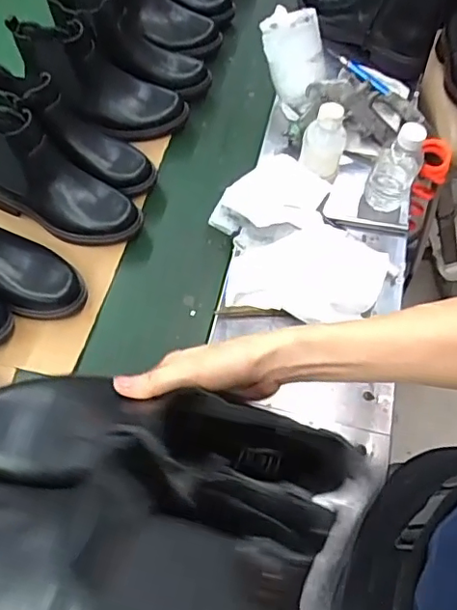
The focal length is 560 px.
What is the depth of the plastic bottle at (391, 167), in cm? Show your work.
Edges: (411, 121), (380, 212)
Real span ≈ 12.9 cm
Span in pixels = √((411 − 380)² + (212 − 121)²) = 96 px
Distance = focal length × real span ÷ span in pixels = 560 × 12.9 ÷ 96 = 75.2 cm
